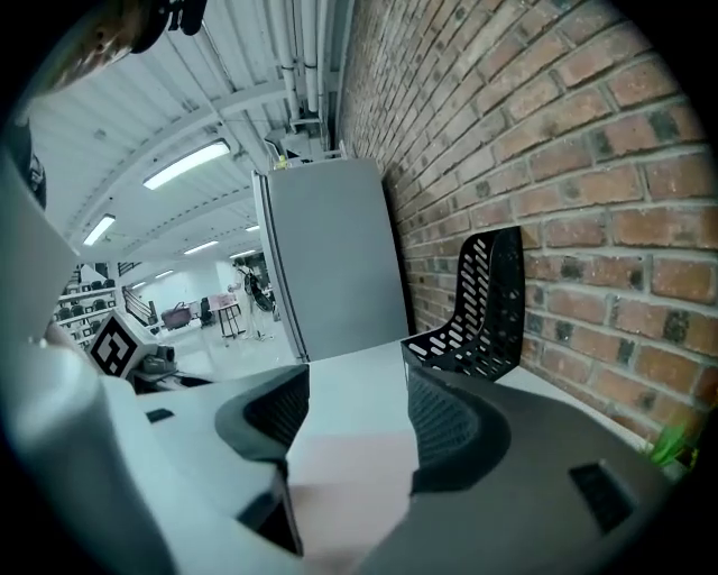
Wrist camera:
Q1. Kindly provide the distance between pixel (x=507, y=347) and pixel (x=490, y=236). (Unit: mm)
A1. roughly 238 millimetres

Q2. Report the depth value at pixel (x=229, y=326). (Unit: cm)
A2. Roughly 339.7 centimetres from the viewpoint.

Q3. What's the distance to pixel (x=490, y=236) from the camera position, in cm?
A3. The depth is 31.1 centimetres.

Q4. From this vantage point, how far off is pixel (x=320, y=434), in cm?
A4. About 25.7 centimetres.

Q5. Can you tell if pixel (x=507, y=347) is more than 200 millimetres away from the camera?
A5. yep

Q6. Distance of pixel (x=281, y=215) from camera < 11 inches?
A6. nope

